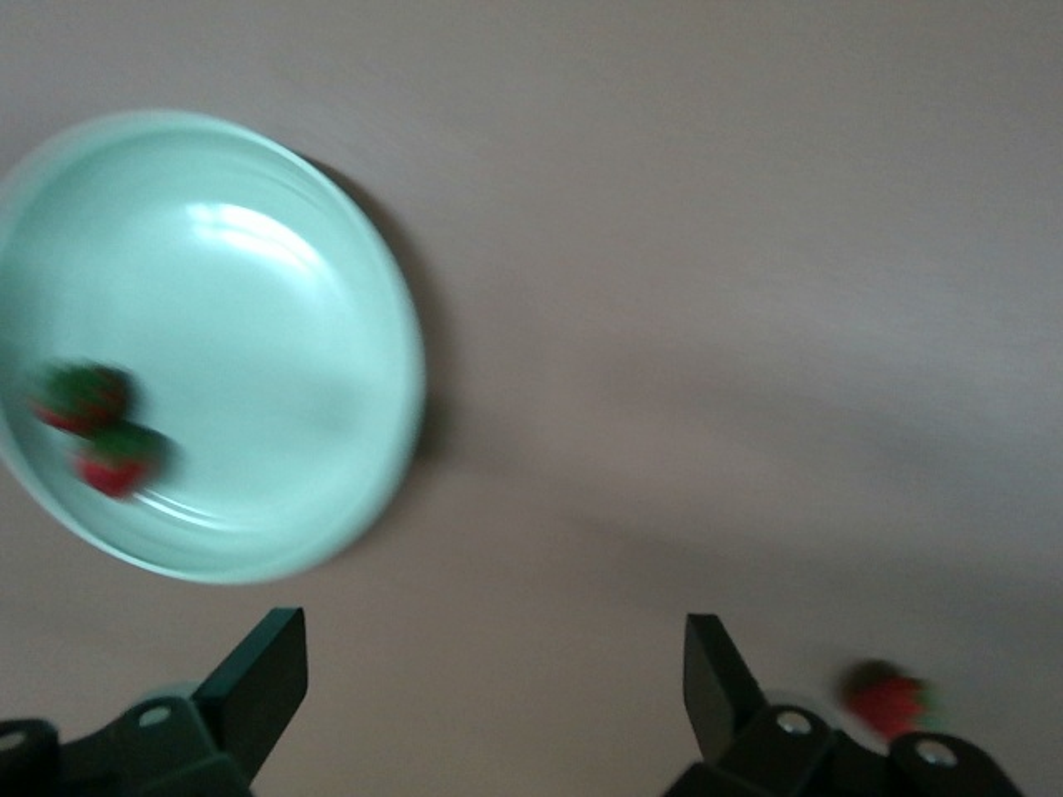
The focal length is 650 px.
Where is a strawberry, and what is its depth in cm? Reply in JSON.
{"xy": [120, 457], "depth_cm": 28.5}
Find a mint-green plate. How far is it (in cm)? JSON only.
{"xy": [183, 253], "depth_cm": 28.6}
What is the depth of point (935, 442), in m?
0.281
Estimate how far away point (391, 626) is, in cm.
31.8
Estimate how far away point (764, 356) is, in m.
0.279
